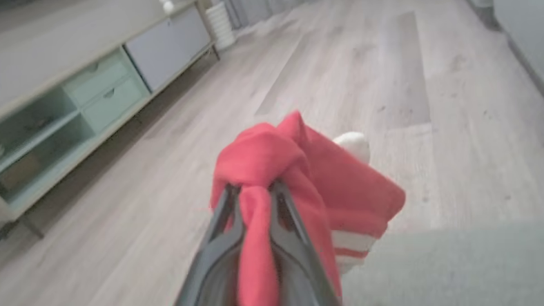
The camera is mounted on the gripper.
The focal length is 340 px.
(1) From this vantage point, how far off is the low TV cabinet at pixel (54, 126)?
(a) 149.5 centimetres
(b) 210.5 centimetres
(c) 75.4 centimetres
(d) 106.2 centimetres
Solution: a
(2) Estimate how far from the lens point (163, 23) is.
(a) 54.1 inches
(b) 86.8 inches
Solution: b
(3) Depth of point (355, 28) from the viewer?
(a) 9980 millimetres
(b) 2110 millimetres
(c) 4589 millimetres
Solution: b
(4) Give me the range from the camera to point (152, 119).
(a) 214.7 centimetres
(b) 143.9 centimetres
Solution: a
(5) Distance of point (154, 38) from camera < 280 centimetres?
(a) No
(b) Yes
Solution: b
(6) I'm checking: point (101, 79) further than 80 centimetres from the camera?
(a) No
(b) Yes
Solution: b
